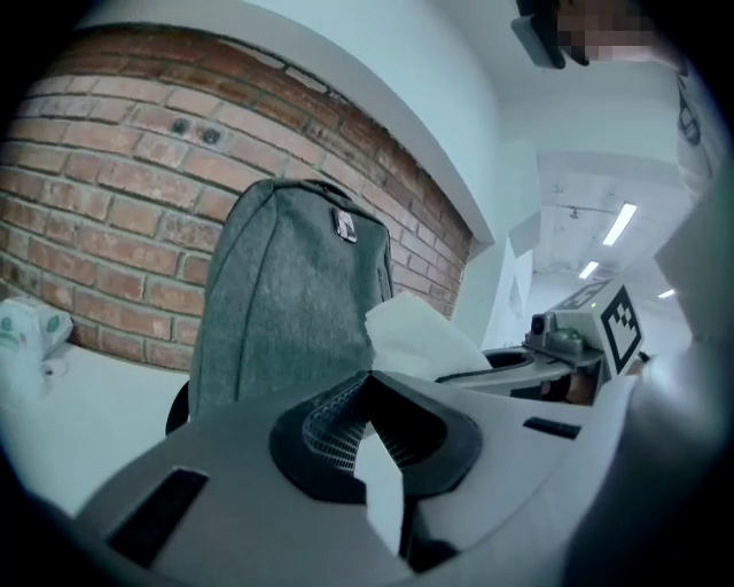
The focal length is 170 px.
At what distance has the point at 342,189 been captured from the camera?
369 millimetres

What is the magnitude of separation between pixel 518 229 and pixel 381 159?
0.80 metres

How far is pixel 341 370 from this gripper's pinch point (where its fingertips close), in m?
0.08

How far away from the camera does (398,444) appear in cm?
7.2

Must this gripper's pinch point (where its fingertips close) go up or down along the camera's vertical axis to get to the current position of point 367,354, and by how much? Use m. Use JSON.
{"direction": "down", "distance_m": 0.026}

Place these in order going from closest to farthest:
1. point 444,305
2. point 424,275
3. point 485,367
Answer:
point 485,367, point 424,275, point 444,305

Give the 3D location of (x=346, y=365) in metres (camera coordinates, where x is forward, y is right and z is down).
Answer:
(0.184, -0.022, 0.083)

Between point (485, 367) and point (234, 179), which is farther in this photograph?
point (234, 179)

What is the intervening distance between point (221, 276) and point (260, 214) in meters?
0.11

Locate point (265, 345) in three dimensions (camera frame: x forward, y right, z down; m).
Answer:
(0.141, -0.093, 0.050)

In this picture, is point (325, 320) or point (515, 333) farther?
point (515, 333)

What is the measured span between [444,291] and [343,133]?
703mm

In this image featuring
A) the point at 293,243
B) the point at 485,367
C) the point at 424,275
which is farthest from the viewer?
the point at 424,275

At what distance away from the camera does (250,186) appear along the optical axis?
8.06 inches

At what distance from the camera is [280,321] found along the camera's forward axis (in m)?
0.16

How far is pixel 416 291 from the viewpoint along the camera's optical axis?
2.028 ft

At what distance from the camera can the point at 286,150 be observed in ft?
0.90

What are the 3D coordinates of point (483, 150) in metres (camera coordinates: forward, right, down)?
(0.536, 0.498, -0.602)

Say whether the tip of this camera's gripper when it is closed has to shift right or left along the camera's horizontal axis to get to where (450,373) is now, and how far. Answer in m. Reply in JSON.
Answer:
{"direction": "right", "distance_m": 0.054}

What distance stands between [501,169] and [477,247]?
0.51 meters

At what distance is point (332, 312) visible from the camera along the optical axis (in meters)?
0.20

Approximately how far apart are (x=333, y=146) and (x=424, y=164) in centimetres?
28.2

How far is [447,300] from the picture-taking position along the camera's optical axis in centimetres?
79.1

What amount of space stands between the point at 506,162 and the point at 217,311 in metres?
1.34

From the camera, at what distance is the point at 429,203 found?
1.876 ft

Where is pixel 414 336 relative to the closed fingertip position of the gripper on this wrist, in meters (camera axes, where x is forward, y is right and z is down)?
(0.012, 0.027, -0.020)

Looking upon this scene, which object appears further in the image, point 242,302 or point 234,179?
point 234,179
